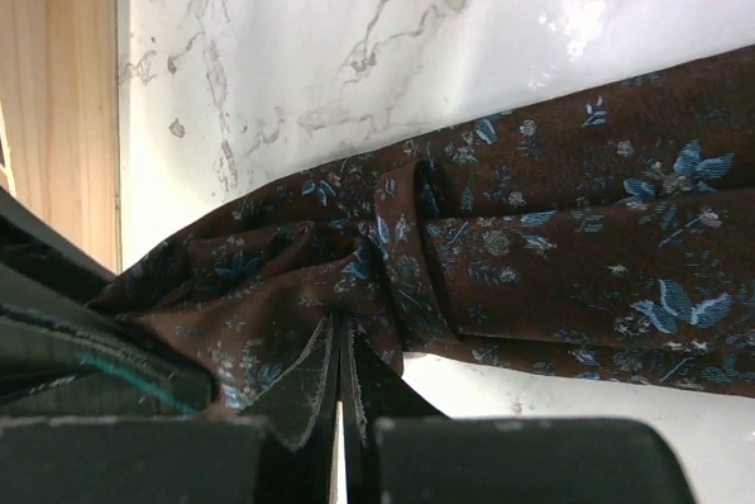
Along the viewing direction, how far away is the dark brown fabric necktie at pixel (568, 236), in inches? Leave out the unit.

4

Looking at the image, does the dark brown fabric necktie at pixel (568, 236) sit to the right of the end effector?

Yep.

